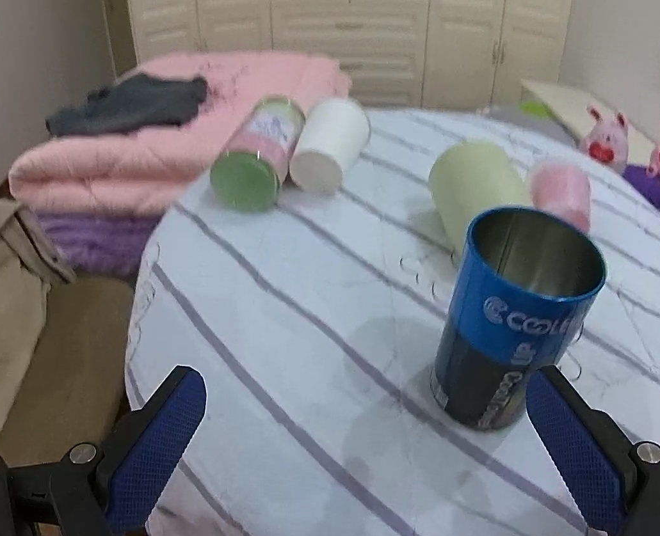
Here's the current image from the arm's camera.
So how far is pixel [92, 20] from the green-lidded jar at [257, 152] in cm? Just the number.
348.4

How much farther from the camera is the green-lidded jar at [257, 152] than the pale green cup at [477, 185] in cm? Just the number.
4.7

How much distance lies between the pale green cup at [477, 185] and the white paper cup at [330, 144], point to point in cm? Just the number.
14.1

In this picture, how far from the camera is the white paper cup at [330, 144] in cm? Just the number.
34.8

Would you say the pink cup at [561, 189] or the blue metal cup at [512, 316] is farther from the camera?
pink cup

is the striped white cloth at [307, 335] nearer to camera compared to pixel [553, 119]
yes

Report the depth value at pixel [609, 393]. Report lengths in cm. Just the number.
20.0

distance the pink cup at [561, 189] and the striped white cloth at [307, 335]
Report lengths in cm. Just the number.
23.6

